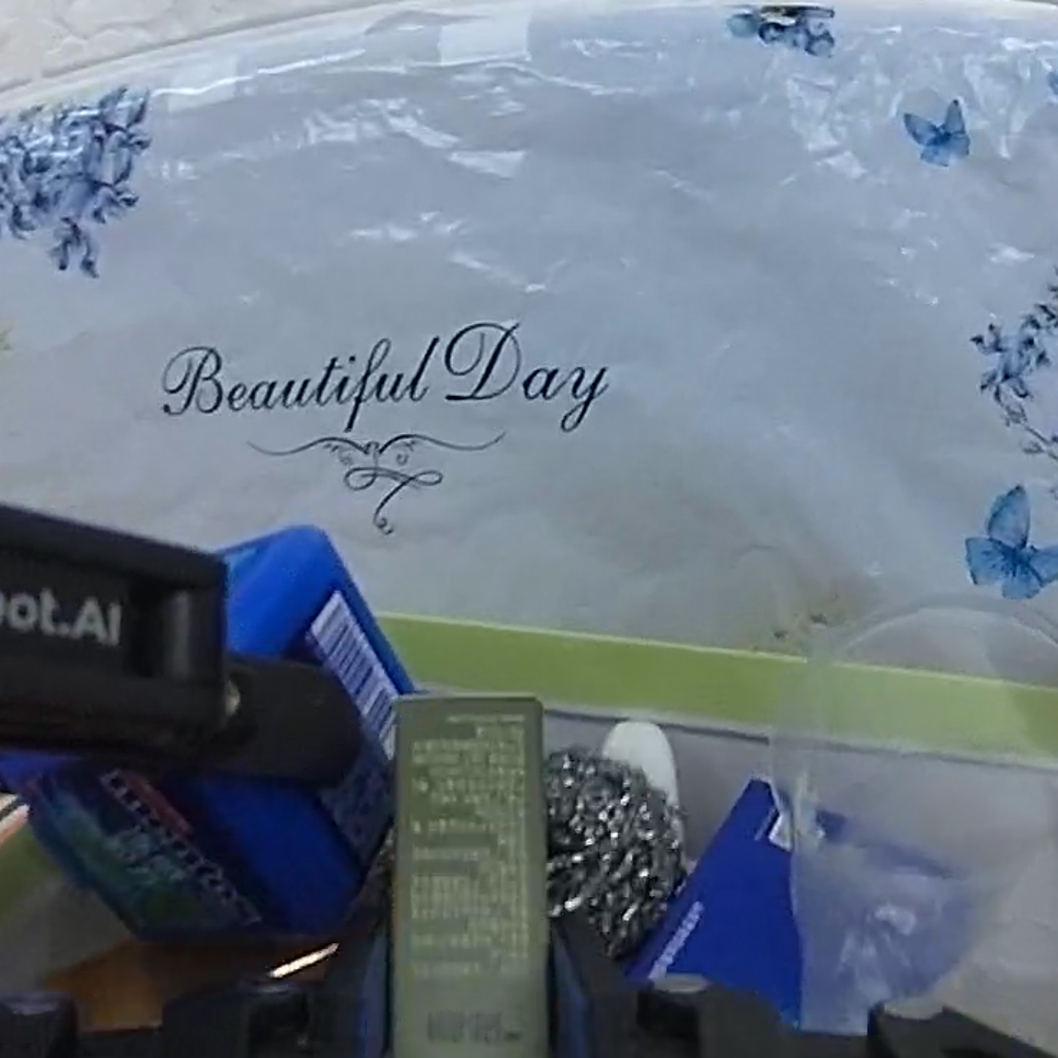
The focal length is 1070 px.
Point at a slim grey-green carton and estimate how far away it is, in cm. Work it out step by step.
Pixel: (469, 885)
Edge pixels: (392, 898), (546, 898)
Size in pixels = 546 - 392 = 154 px
Actual size: about 1.9 cm
Depth = focal length * actual size / size in pixels = 1070 * 1.9 / 154 = 13.2 cm
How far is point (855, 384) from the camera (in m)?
0.30
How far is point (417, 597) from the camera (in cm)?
39.0
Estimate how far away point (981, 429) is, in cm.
28.6
